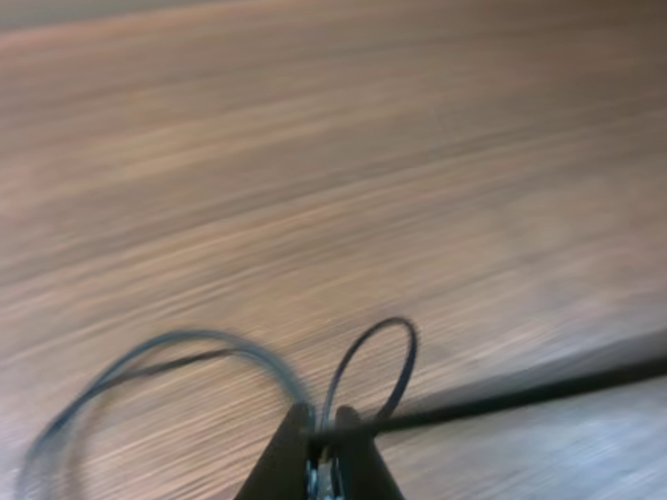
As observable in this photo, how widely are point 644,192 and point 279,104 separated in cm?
29.6

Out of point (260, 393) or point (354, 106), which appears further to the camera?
point (354, 106)

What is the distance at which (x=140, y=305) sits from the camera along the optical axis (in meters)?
0.294

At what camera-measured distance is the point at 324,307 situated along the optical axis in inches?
12.21

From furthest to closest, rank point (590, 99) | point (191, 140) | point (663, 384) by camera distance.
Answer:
1. point (590, 99)
2. point (191, 140)
3. point (663, 384)

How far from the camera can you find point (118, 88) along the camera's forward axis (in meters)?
0.383

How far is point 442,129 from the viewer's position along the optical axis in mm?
408

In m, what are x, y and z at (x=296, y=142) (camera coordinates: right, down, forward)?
(-0.028, -0.080, 0.379)

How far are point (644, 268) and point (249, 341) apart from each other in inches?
11.04

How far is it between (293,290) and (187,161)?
0.404ft

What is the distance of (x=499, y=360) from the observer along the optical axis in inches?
12.10

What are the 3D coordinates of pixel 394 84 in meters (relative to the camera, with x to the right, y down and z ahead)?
(0.051, -0.140, 0.431)

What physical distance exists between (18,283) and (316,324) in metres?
0.174

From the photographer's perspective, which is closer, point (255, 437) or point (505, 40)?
point (255, 437)

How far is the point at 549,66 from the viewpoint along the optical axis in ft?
1.561

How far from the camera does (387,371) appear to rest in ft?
0.963

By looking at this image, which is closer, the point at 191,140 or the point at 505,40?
the point at 191,140

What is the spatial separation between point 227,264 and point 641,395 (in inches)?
10.41

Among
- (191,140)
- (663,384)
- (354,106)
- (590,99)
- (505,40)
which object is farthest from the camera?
(505,40)

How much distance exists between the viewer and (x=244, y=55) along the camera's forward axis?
1.386 feet

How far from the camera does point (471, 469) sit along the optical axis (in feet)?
0.889

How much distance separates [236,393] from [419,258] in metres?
0.146

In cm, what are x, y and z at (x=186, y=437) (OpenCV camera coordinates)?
(-7.5, 9.6, 25.9)
